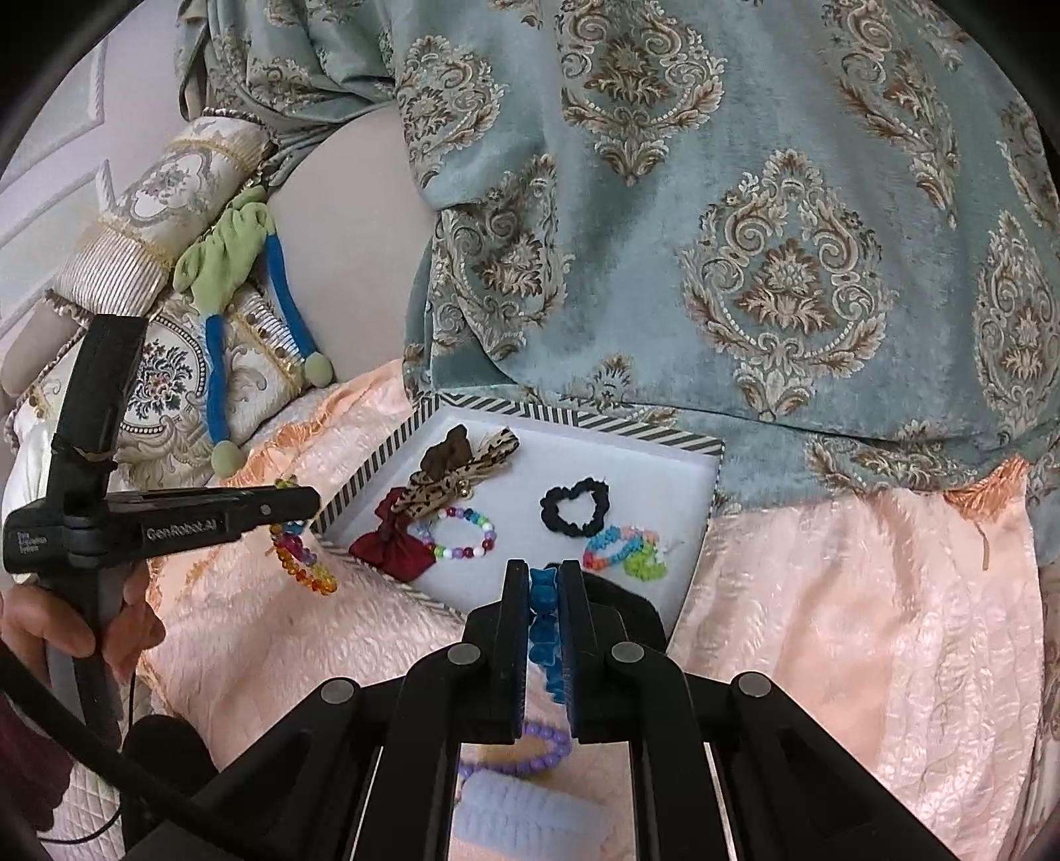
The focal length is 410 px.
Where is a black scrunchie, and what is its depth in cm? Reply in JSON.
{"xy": [550, 506], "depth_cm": 35.4}
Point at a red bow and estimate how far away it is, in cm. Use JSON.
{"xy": [388, 548], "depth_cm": 33.9}
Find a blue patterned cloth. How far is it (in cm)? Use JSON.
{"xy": [774, 228], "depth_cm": 28.1}
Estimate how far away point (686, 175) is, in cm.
30.2
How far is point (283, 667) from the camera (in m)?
0.274
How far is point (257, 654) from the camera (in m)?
0.279
